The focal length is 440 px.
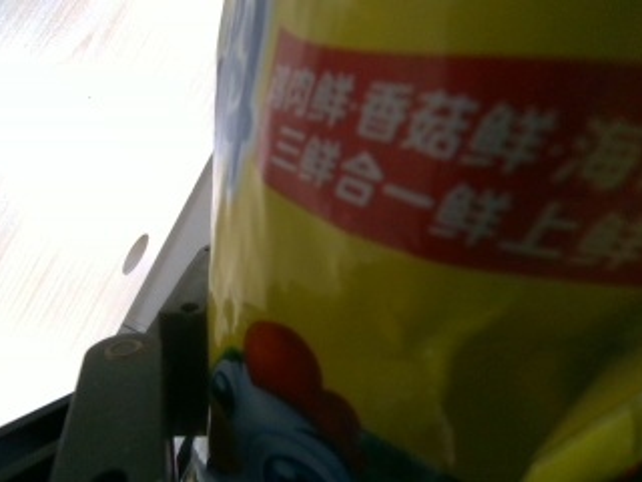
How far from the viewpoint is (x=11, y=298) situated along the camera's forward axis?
276 mm

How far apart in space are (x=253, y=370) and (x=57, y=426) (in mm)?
36

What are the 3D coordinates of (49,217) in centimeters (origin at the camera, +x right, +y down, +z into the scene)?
(-17.7, -1.5, 27.6)

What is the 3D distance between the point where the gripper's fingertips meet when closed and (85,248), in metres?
0.307

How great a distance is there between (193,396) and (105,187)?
0.296m

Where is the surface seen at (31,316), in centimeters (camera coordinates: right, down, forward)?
(-21.4, 5.6, 31.2)

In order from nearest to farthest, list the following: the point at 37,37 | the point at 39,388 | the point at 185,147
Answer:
the point at 37,37, the point at 39,388, the point at 185,147

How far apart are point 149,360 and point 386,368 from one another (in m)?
0.042

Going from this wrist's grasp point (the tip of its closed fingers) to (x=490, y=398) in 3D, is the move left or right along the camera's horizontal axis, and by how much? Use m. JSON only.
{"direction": "right", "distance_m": 0.017}

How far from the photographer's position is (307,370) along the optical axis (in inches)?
2.50

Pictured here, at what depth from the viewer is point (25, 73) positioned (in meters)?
0.199

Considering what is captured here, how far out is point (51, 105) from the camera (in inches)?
8.95

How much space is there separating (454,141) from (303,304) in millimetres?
30

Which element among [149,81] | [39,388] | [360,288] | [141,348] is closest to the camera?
[360,288]

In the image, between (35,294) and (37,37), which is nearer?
(37,37)

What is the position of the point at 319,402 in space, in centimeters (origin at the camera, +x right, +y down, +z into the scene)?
(0.0, 2.4, 6.4)

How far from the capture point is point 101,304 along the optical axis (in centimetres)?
44.2

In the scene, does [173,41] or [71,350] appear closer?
[173,41]

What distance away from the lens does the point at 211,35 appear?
392 mm

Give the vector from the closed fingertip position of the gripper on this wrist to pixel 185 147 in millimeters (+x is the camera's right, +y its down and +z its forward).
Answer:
(-152, -108, 355)

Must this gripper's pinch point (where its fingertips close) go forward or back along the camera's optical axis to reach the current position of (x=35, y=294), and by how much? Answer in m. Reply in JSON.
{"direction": "forward", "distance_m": 0.191}

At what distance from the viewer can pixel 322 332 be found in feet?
0.201

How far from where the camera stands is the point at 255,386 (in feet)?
0.227

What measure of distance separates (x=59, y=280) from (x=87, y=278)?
0.051m

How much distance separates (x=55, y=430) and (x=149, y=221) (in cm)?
42.4

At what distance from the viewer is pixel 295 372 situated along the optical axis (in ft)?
0.212

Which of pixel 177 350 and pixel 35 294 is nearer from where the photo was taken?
pixel 177 350
